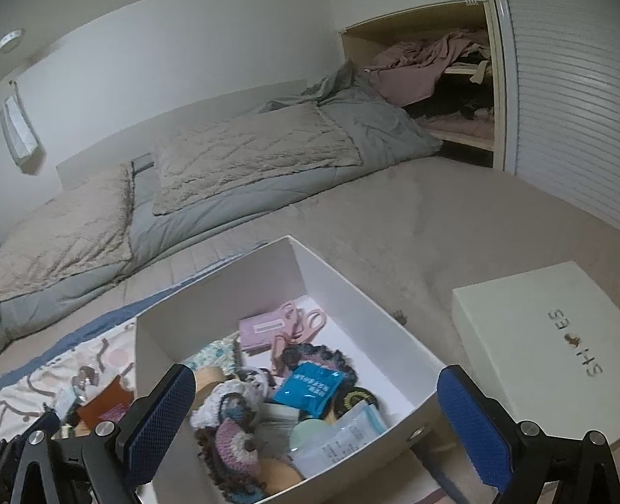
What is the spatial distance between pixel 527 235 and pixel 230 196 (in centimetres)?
78.7

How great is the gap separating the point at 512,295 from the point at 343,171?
2.198 ft

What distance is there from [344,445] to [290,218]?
0.625 metres

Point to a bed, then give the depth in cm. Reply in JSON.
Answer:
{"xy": [362, 253], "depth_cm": 57.5}

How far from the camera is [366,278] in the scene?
509mm

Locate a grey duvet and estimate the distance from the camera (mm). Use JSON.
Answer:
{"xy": [362, 109], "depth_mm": 1062}

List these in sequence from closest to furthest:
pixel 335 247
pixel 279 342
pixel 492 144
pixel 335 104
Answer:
pixel 279 342
pixel 335 247
pixel 492 144
pixel 335 104

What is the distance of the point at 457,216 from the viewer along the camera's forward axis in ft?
2.027

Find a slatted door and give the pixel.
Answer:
[585,118]

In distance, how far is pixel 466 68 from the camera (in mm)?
702

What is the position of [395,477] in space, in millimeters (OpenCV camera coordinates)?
(83, 218, 207)

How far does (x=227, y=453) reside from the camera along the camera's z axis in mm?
195

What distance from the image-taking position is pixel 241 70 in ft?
3.393

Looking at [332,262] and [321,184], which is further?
[321,184]

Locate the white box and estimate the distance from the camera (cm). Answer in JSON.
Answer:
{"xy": [346, 306], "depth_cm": 34.0}

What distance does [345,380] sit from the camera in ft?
1.027

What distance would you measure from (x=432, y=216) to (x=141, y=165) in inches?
39.82

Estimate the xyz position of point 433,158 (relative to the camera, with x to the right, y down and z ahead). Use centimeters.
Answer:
(45.6, -36.1, 96.6)

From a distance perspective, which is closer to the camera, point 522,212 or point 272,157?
point 522,212

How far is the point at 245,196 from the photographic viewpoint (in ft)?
2.696

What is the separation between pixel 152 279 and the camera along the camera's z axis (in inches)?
26.80
